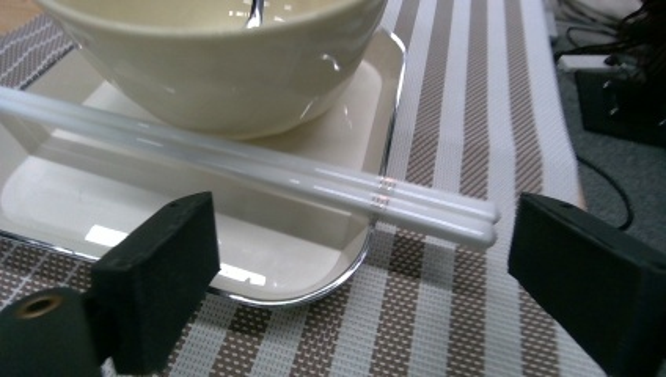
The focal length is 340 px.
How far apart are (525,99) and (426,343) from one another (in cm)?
13.6

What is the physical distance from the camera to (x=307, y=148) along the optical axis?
5.83 inches

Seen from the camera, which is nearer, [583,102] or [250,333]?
[250,333]

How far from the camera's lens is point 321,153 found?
0.482 ft

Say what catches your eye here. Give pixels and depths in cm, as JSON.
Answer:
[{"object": "striped mat", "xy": [472, 110], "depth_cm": 16.9}, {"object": "bowl", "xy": [212, 63], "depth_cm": 9.0}, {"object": "chopsticks", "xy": [236, 161], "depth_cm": 11.9}, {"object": "white tray", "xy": [47, 208], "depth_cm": 12.7}]

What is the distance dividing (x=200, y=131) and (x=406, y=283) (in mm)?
91

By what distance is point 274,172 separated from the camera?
117mm

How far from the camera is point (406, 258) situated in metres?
0.123

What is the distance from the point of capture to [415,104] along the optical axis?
0.171 meters

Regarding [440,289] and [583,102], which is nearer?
[440,289]

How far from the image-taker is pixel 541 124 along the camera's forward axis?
164 millimetres

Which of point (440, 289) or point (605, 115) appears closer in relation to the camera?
point (440, 289)

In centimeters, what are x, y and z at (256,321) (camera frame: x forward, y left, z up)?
(10.9, 2.4, -4.3)

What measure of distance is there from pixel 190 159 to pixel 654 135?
131.2 cm

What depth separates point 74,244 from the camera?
120 mm

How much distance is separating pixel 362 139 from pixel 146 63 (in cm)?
8.9

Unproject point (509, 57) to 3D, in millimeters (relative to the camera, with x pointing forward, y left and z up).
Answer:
(196, -103, 76)

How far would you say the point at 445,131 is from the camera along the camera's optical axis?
6.32 inches
